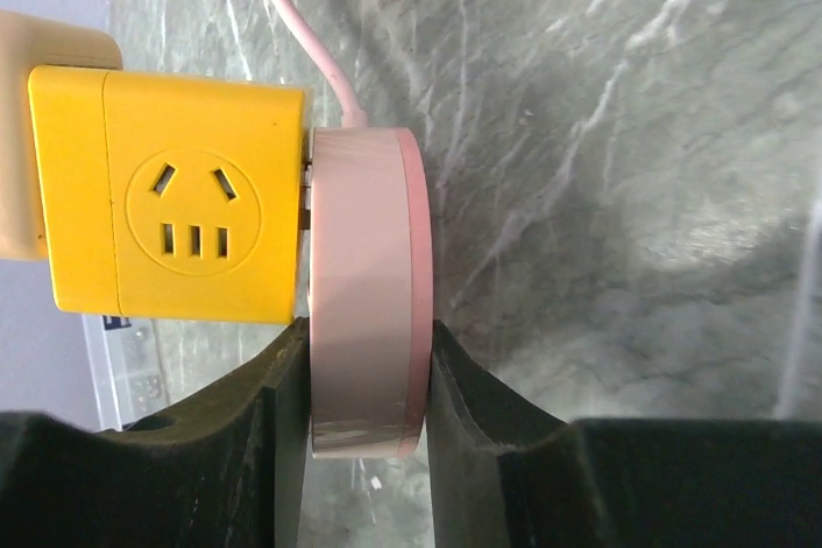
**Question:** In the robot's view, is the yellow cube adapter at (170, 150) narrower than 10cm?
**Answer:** yes

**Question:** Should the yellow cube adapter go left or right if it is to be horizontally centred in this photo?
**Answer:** right

